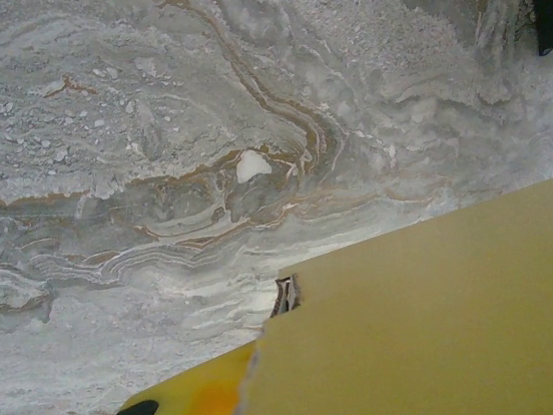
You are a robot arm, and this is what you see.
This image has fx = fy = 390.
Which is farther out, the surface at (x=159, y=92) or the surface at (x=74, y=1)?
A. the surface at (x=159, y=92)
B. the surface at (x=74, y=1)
A

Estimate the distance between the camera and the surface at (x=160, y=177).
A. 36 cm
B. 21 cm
B

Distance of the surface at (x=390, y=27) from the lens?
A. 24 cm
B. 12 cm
A

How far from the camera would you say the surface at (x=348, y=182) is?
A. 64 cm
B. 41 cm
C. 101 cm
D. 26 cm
D

